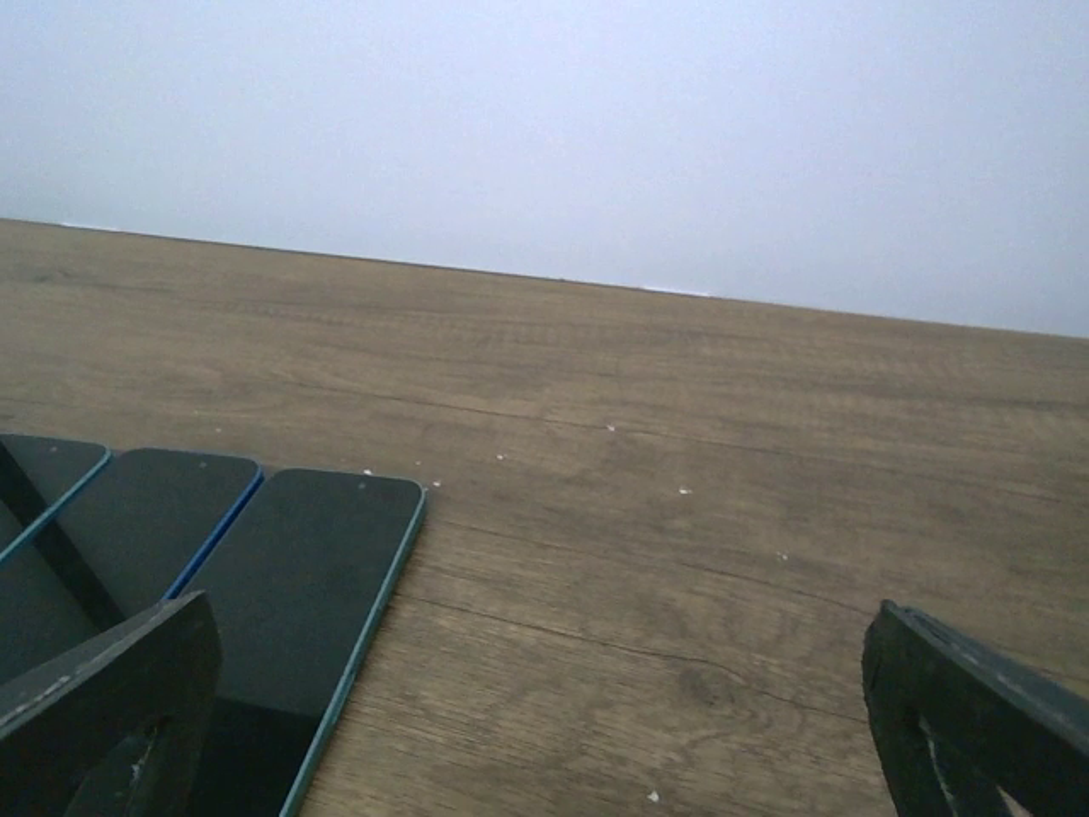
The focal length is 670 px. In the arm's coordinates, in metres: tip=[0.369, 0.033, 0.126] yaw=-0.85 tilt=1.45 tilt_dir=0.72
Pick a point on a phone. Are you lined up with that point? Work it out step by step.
Phone: pixel (43, 468)
Going straight down, the gripper lands: below the image
Error right in the image ≈ -0.217 m
Error up in the image ≈ 0.161 m
Image right, in the arm's axes = (cos(yaw), sin(yaw)) = (cos(-0.85), sin(-0.85)) = (0.660, -0.751)
Image up, in the arm's axes = (-sin(yaw), cos(yaw)) = (0.751, 0.660)
Move = error right × image right + error up × image up = -0.217 × (0.660, -0.751) + 0.161 × (0.751, 0.660) = (-0.022, 0.269) m
Target = tip + move = (0.369, 0.033) + (-0.022, 0.269) = (0.347, 0.302) m
Distance to move = √((-0.022)² + 0.269²) = 0.270 m
Lined up (within 0.02 m)? 0.270 ≥ 0.02, so no
